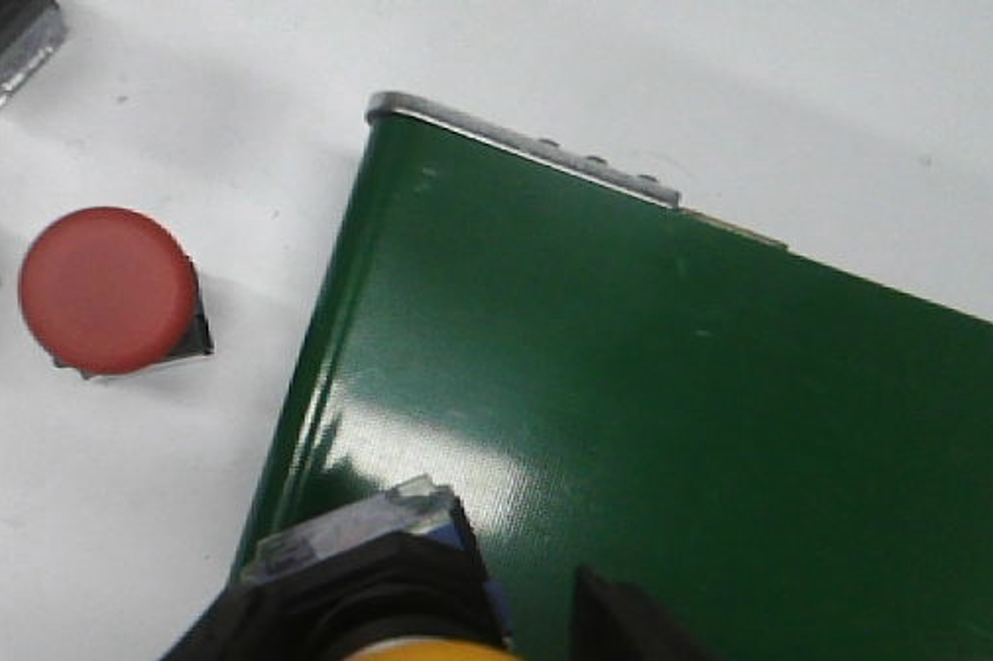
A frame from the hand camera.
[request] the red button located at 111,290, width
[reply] 3.8 centimetres.
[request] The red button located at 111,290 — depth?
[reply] 22.1 centimetres.
